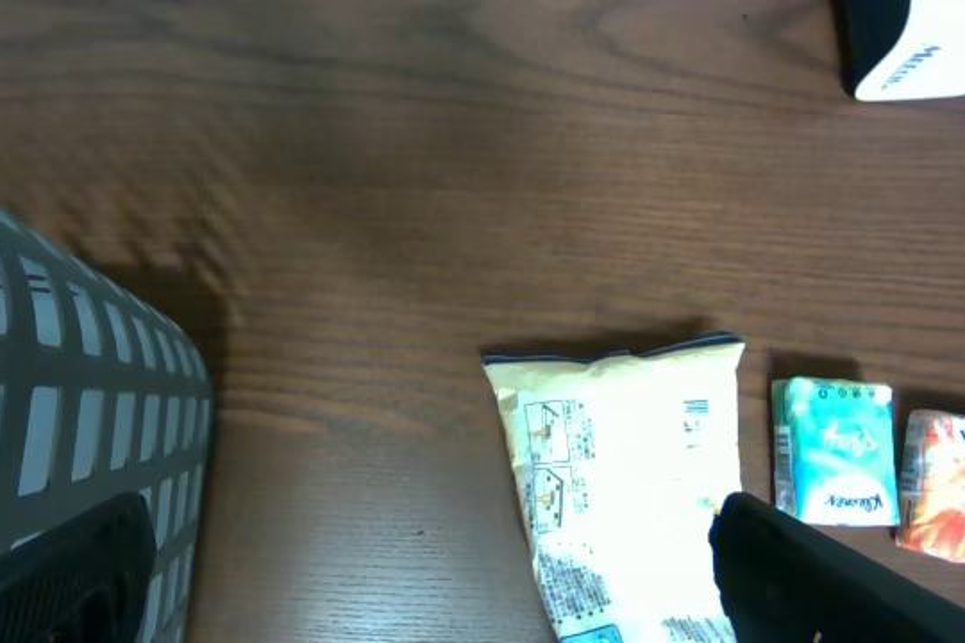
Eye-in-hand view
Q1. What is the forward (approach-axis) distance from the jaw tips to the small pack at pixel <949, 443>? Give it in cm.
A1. Ignoring sideways offset, the small pack at pixel <949, 443> is ahead of the fingertips along the tool axis by 16.7 cm.

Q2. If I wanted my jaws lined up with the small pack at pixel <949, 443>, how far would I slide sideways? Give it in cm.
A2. For the fingers to line up with the small pack at pixel <949, 443>, the hand should shift 26.8 cm right.

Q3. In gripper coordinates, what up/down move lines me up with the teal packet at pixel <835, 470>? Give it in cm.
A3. The up/down offset of the teal packet at pixel <835, 470> from the tool axis, in the tool frame, is 12.3 cm down.

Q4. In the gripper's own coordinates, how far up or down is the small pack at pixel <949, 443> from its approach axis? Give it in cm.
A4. The TCP, moving up or down in the gripper's own frame to center on the small pack at pixel <949, 443>, needs to go 11.3 cm down.

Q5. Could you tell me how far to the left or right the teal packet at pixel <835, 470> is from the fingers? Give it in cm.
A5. The lateral offset of the teal packet at pixel <835, 470> from the gripper fingertips is 20.7 cm right.

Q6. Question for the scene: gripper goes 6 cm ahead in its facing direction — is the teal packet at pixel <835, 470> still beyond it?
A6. yes

